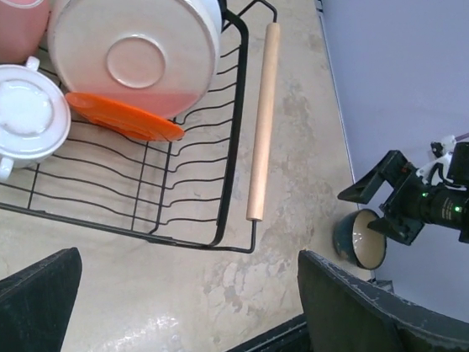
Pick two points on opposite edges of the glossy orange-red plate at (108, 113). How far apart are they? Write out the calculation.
Real span ≈ 14.0 cm
Opposite edges: (66, 96), (177, 139)
Span in the image = √((177 - 66)² + (139 - 96)²) = 119 px
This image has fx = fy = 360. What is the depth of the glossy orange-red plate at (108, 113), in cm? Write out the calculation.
Depth = focal length × real span / span in the image = 360 × 14.0 / 119 = 42.4 cm
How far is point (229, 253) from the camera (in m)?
0.61
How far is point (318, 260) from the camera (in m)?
0.12
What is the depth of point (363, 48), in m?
0.84
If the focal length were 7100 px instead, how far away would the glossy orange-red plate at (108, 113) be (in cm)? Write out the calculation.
Depth = focal length × real span / span in the image = 7100 × 14.0 / 119 = 835.3 cm
